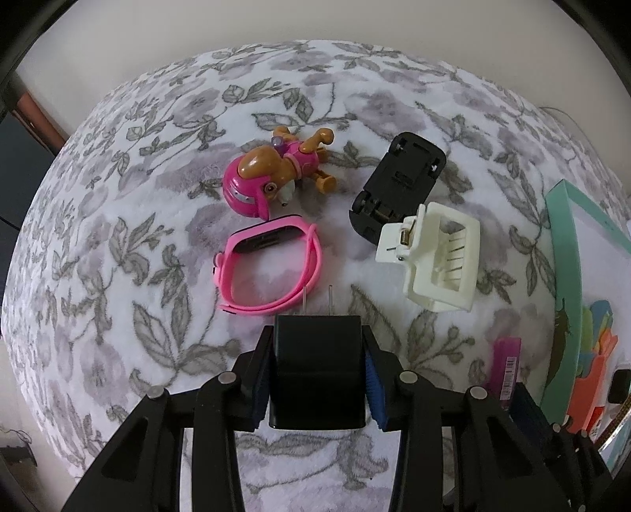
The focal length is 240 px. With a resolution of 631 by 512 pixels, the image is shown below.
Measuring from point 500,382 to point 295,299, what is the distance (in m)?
0.131

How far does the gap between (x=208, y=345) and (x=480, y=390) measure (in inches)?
5.43

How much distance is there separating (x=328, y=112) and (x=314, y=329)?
0.178 meters

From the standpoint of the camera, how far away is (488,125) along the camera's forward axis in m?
0.164

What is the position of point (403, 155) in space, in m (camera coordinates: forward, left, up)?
(0.123, -0.052, 0.067)

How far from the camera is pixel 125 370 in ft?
0.414

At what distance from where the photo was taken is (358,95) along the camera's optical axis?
182mm

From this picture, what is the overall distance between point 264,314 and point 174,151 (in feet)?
0.606

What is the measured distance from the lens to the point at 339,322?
99 mm

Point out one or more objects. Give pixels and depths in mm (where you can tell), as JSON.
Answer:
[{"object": "black toy car", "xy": [398, 189], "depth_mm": 125}, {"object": "pink toy pup", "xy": [272, 177], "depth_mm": 120}, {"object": "pink watch band", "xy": [272, 264]}, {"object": "black charger plug", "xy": [318, 366], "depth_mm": 94}, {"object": "floral blanket", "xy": [118, 244], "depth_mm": 157}]

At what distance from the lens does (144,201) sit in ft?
0.549

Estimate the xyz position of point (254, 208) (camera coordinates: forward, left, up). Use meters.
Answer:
(0.124, 0.032, 0.033)

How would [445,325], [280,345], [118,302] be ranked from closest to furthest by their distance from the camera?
1. [280,345]
2. [445,325]
3. [118,302]

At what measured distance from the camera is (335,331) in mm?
98

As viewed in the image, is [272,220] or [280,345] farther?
[272,220]

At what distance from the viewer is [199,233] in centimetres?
15.1

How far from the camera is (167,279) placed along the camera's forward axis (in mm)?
144

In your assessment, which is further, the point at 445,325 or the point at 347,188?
the point at 347,188
